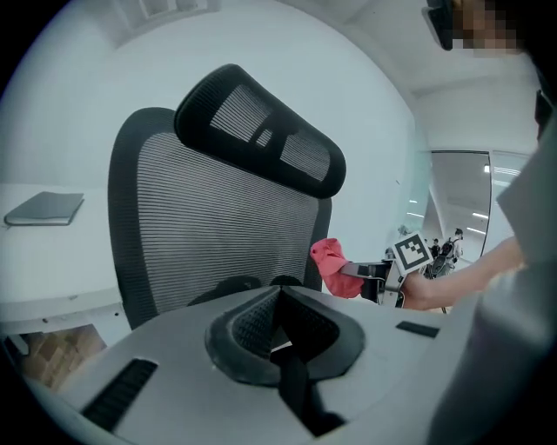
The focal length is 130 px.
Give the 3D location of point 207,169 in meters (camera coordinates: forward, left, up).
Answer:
(0.186, 0.115, 0.085)

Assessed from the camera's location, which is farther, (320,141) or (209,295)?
(320,141)

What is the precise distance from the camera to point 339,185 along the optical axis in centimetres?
31.1

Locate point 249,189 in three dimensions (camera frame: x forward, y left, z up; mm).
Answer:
(243, 58, 61)

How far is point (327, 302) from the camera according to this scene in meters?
0.08

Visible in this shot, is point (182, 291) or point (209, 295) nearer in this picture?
point (182, 291)

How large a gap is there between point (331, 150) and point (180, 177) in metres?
0.33

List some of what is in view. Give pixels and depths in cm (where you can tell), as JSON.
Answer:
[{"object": "glass partition", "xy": [461, 200]}, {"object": "cloth", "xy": [333, 268], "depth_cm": 27.6}]

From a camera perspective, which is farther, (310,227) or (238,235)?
(310,227)

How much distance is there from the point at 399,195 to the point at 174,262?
158.1 centimetres

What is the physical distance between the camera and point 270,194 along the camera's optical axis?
274 millimetres

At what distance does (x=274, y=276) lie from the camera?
0.28m

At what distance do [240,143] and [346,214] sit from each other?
724 mm

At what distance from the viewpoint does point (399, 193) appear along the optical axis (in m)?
0.98

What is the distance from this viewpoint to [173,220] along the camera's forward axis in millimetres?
163

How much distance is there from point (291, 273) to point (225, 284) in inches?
6.54

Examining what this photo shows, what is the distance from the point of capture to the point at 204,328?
0.160 feet

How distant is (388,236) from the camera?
39.52 inches
